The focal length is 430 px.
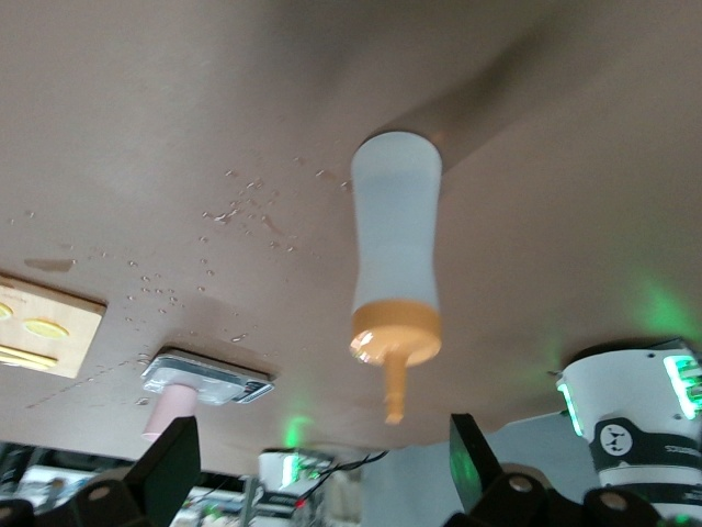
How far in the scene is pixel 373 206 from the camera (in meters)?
0.29

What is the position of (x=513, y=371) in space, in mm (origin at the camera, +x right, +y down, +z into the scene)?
(259, 172, 683)

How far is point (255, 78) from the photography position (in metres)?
0.29

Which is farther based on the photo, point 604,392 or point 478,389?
point 478,389

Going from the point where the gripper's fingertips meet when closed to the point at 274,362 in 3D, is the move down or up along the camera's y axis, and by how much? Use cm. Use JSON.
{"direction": "down", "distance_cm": 10.5}

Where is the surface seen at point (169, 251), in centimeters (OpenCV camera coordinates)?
(-20.1, -1.4, 46.2)

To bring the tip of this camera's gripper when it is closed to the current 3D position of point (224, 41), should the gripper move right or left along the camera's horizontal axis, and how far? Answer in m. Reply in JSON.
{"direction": "left", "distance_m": 0.071}

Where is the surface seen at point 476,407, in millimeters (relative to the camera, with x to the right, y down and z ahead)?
(248, 288, 853)

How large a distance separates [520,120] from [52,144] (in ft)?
1.21

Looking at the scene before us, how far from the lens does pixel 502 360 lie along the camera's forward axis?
0.65 meters

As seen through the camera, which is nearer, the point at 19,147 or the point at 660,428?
the point at 19,147

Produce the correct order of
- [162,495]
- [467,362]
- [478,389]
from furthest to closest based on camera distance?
[478,389], [467,362], [162,495]

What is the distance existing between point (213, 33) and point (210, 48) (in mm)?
11

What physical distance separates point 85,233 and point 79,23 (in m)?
0.24

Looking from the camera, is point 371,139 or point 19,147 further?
point 19,147

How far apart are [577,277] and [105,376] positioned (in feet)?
2.76

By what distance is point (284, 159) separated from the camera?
344 millimetres

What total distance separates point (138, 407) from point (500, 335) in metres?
0.87

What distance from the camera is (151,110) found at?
0.31 metres

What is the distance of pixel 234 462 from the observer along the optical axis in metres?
1.57

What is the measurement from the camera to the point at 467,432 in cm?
13.2

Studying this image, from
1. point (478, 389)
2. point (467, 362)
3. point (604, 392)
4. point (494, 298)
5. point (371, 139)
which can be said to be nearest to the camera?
point (371, 139)

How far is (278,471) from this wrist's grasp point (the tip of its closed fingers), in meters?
1.26

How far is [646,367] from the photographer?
0.55 m

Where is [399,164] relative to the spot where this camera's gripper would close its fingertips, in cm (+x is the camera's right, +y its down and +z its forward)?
(4.3, -13.1, 13.6)

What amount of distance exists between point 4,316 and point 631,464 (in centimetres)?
83.5

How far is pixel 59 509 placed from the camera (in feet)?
0.34
